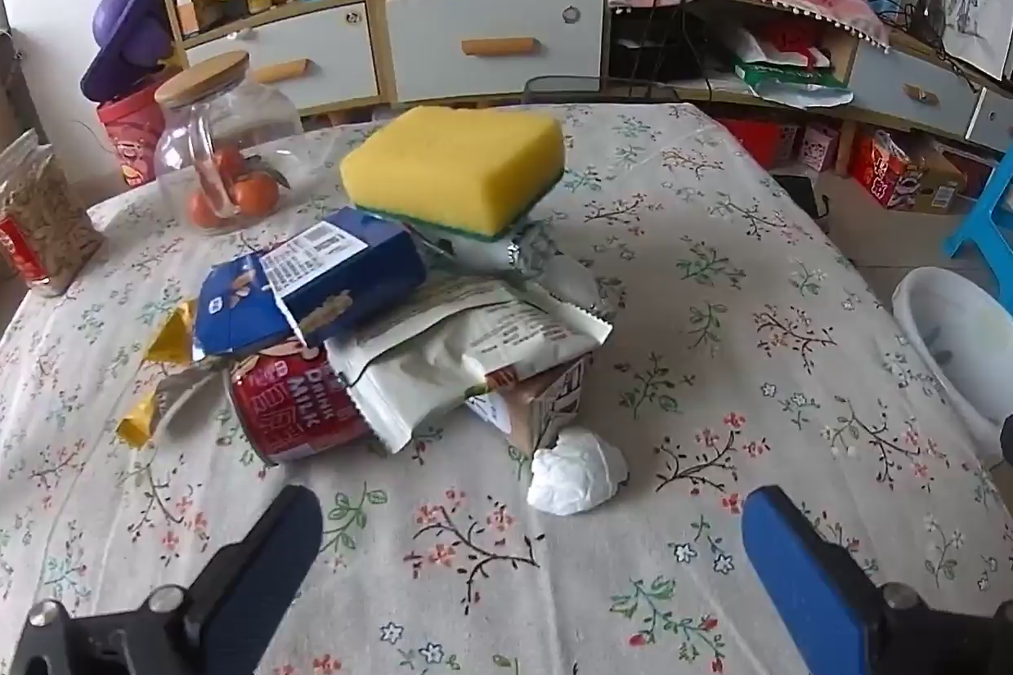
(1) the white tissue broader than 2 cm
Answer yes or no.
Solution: yes
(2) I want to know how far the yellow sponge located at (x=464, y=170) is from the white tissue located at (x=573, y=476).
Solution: 12.6 cm
